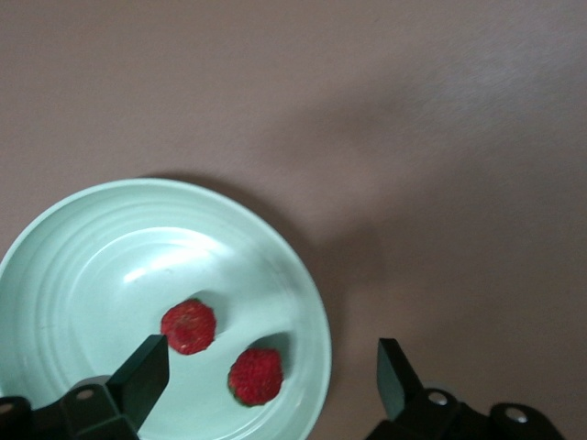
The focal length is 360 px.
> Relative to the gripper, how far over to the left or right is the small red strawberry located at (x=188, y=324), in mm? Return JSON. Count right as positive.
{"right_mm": -50}
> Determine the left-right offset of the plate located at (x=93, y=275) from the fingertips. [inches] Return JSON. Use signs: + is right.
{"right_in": -4.5}
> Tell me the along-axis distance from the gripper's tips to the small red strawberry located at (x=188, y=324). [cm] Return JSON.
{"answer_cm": 3.3}
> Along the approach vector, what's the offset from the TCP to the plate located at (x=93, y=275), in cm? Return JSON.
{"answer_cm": 5.4}
